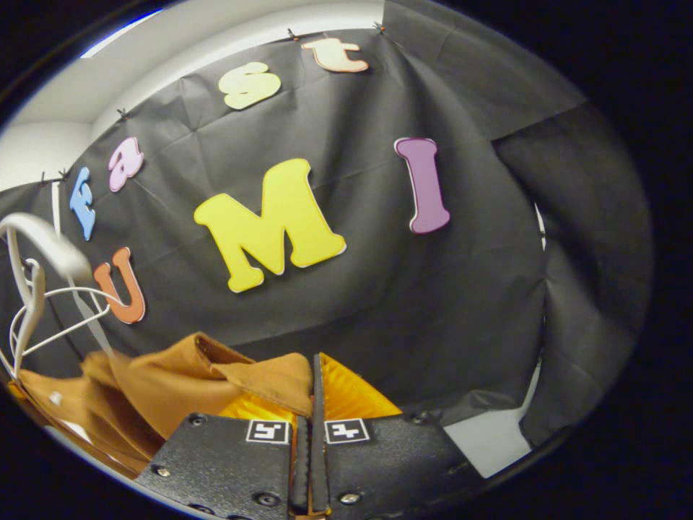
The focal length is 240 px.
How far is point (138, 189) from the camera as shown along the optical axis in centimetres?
51.1

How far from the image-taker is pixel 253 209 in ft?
1.828

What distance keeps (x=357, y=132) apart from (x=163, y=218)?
644mm

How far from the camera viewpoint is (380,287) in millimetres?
614

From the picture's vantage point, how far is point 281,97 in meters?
0.529

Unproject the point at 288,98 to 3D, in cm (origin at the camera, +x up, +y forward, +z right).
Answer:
(56.7, 53.1, -14.9)

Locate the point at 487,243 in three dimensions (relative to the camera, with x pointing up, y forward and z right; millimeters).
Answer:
(59, 603, 429)

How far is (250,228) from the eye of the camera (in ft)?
1.821

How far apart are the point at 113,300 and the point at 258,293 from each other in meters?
0.670

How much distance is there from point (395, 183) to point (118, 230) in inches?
36.90

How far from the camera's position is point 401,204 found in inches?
22.65

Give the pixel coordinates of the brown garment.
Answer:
(169, 386)

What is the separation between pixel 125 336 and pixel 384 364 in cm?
100.1

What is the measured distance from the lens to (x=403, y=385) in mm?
699

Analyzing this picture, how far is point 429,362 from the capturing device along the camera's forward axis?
68.8cm
